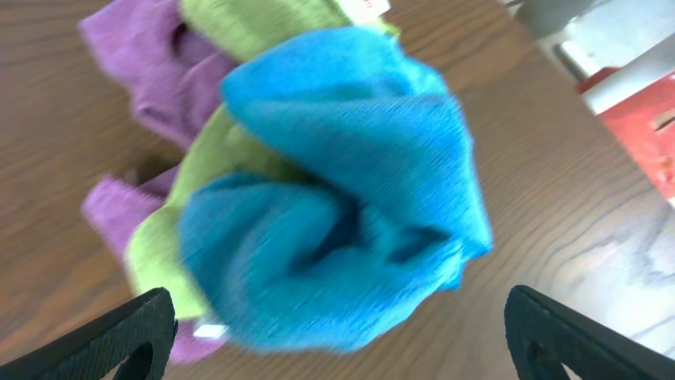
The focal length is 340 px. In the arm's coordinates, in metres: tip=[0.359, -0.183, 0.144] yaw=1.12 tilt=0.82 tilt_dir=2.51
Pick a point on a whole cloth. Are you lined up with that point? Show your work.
Whole cloth: at (317, 258)
Where the gripper would land if lowered straight down: (312, 316)
Gap right in the image ≈ 0.003 m
Gap up in the image ≈ 0.026 m
Image right, in the arm's axes = (cos(yaw), sin(yaw)) = (cos(1.12), sin(1.12)) = (0.436, 0.900)
Image up, in the arm's axes = (-sin(yaw), cos(yaw)) = (-0.900, 0.436)
Move = gap right × image right + gap up × image up = 0.003 × (0.436, 0.900) + 0.026 × (-0.900, 0.436) = (-0.022, 0.014) m
Goal = tip + move = (0.359, -0.183) + (-0.022, 0.014) = (0.337, -0.169) m
Distance to move = √((-0.022)² + 0.014²) = 0.026 m
Lined up (within 0.02 m)? 0.026 ≥ 0.02, so no
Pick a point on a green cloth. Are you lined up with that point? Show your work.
Green cloth: at (249, 25)
Where the gripper would land if lowered straight down: (312, 316)
Gap right in the image ≈ -0.042 m
Gap up in the image ≈ 0.161 m
Image right, in the arm's axes = (cos(yaw), sin(yaw)) = (cos(1.12), sin(1.12)) = (0.436, 0.900)
Image up, in the arm's axes = (-sin(yaw), cos(yaw)) = (-0.900, 0.436)
Move = gap right × image right + gap up × image up = -0.042 × (0.436, 0.900) + 0.161 × (-0.900, 0.436) = (-0.163, 0.032) m
Goal = tip + move = (0.359, -0.183) + (-0.163, 0.032) = (0.196, -0.151) m
Distance to move = √((-0.163)² + 0.032²) = 0.166 m
Lined up (within 0.02 m)? 0.166 ≥ 0.02, so no
